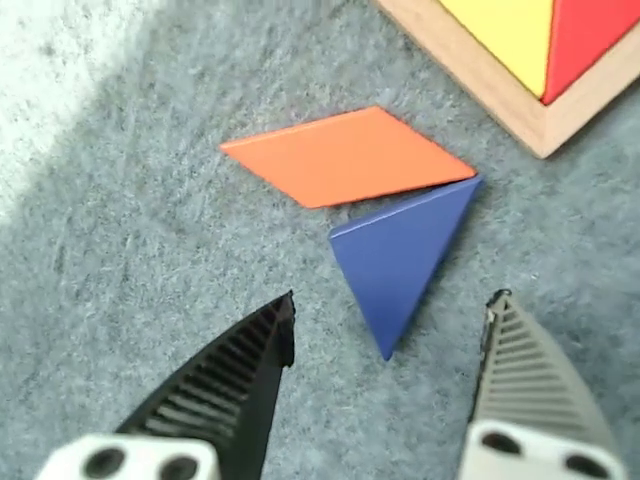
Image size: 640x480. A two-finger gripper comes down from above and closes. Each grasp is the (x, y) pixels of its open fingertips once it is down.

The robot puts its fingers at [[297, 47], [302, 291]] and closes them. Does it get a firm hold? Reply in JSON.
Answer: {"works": true}

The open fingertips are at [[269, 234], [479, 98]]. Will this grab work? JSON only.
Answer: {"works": false, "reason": "blocked"}

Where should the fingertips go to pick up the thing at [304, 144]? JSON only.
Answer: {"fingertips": [[224, 125], [439, 309]]}

